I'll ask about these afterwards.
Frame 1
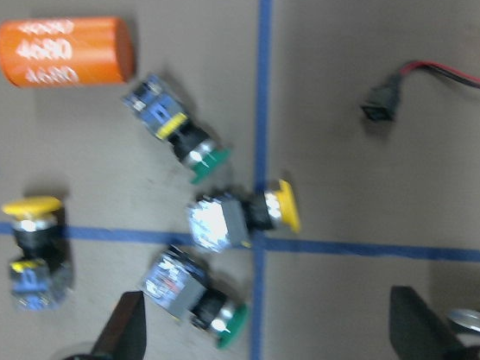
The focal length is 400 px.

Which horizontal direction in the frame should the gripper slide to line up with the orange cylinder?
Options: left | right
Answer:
left
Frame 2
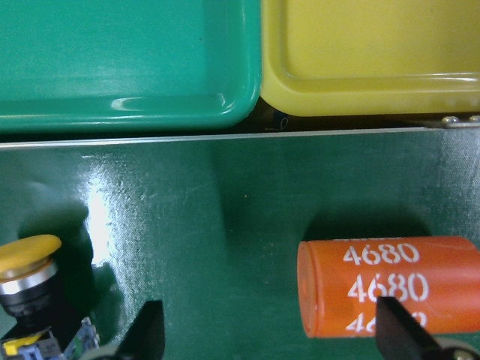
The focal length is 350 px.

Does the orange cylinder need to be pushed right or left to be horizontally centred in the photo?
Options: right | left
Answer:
left
